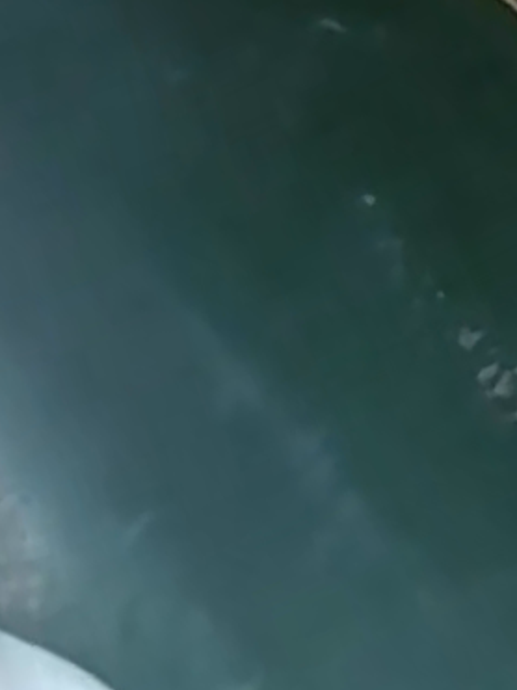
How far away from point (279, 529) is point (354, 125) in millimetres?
162

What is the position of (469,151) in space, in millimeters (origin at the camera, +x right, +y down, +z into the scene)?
(79, -73, 439)

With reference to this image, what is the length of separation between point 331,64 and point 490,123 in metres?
0.065

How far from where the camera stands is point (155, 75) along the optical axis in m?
0.435

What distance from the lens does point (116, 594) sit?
0.347 metres

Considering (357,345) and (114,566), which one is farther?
(357,345)

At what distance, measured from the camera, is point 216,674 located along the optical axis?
1.116ft

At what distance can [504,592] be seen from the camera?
0.356 meters

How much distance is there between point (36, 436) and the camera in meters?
0.365

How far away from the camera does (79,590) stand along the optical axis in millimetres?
346

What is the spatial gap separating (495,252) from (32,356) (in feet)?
0.544

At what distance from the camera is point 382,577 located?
35.4 cm

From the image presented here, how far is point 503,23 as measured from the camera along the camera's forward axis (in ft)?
1.557

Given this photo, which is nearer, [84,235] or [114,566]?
[114,566]

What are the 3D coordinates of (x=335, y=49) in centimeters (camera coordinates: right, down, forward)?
(3.1, -11.8, 45.9)

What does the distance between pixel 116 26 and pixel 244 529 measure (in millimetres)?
205

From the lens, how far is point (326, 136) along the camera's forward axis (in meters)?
0.432

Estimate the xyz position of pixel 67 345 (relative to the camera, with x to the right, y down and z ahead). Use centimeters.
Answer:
(-6.2, 0.0, 38.0)

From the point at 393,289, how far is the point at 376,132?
2.75 inches

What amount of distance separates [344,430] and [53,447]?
92mm

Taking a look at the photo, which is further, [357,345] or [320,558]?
[357,345]
